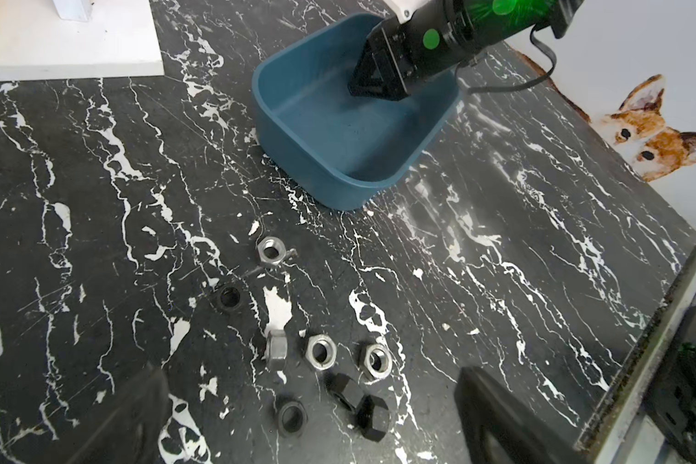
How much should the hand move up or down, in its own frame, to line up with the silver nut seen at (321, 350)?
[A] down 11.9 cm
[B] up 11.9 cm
A

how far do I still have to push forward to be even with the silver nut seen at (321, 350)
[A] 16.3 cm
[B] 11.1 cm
B

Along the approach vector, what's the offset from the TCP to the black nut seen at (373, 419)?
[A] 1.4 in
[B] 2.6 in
B

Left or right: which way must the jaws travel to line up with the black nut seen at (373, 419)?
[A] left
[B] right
B

